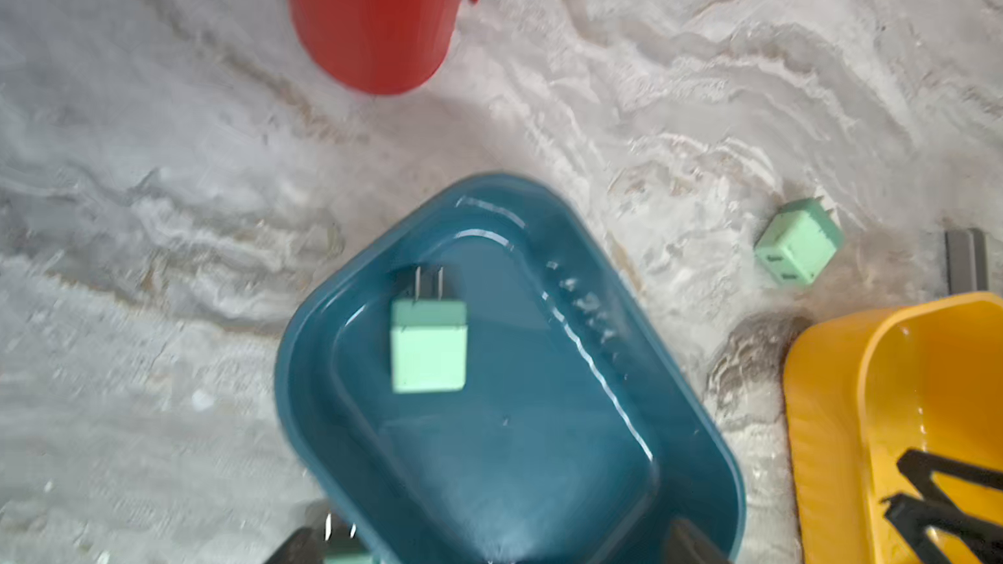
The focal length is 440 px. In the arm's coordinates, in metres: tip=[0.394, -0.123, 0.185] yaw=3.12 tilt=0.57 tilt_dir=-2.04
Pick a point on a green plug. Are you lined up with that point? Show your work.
Green plug: at (426, 345)
Where the gripper would land: (417, 394)
Error right in the picture ≈ 0.001 m
Error up in the picture ≈ 0.029 m
Picture right, in the arm's axes = (cos(yaw), sin(yaw)) = (cos(3.12), sin(3.12)) = (-1.000, 0.022)
Picture up, in the arm's axes = (-sin(yaw), cos(yaw)) = (-0.022, -1.000)
Move = error right × picture right + error up × picture up = 0.001 × (-1.000, 0.022) + 0.029 × (-0.022, -1.000) = (-0.002, -0.029) m
New position = tip + move = (0.394, -0.123) + (-0.002, -0.029) = (0.392, -0.152) m
Length of the move = √((-0.002)² + (-0.029)²) = 0.029 m
Lined up (within 0.02 m)? 0.029 ≥ 0.02, so no
